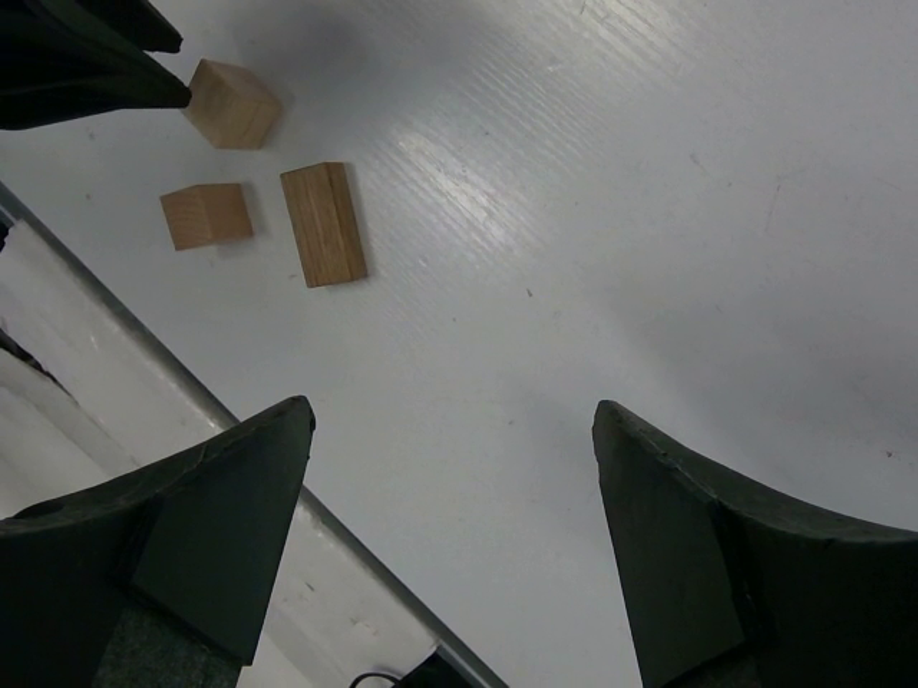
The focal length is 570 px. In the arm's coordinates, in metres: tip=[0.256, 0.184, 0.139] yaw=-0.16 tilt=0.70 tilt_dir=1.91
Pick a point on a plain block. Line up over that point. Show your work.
Plain block: pixel (317, 192)
Where the gripper would land: (563, 311)
Error right in the picture ≈ -0.121 m
Error up in the picture ≈ 0.053 m
Picture right, in the arm's axes = (cos(yaw), sin(yaw)) = (cos(-0.16), sin(-0.16)) = (0.987, -0.159)
Picture up, in the arm's axes = (-sin(yaw), cos(yaw)) = (0.159, 0.987)
Move = error right × picture right + error up × picture up = -0.121 × (0.987, -0.159) + 0.053 × (0.159, 0.987) = (-0.111, 0.072) m
New position = tip + move = (0.256, 0.184) + (-0.111, 0.072) = (0.145, 0.256) m
Distance to move = √((-0.111)² + 0.072²) = 0.132 m
Lined up before the move (within 0.02 m)? 0.132 ≥ 0.02, so no
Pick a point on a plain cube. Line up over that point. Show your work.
Plain cube: pixel (234, 111)
Where the gripper would land: (563, 311)
Error right in the picture ≈ -0.155 m
Error up in the picture ≈ 0.092 m
Picture right, in the arm's axes = (cos(yaw), sin(yaw)) = (cos(-0.16), sin(-0.16)) = (0.987, -0.159)
Picture up, in the arm's axes = (-sin(yaw), cos(yaw)) = (0.159, 0.987)
Move = error right × picture right + error up × picture up = -0.155 × (0.987, -0.159) + 0.092 × (0.159, 0.987) = (-0.138, 0.115) m
New position = tip + move = (0.256, 0.184) + (-0.138, 0.115) = (0.118, 0.299) m
Distance to move = √((-0.138)² + 0.115²) = 0.180 m
Lined up before the move (within 0.02 m)? 0.180 ≥ 0.02, so no
